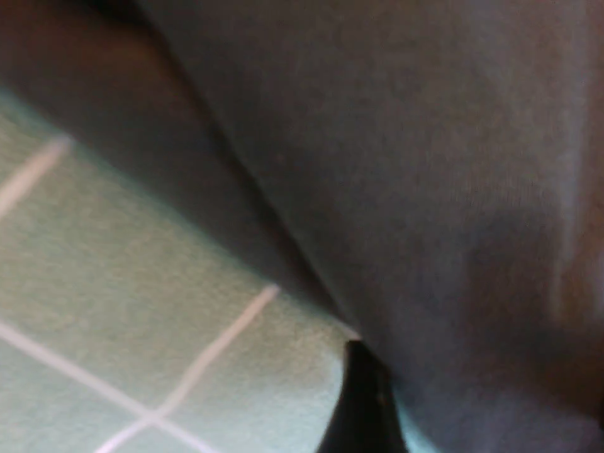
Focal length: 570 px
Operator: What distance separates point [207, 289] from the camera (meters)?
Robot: Somewhere near 0.103 m.
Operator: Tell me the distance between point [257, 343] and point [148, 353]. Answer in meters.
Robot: I get 0.021 m.
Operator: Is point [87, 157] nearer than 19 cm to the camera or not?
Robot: yes
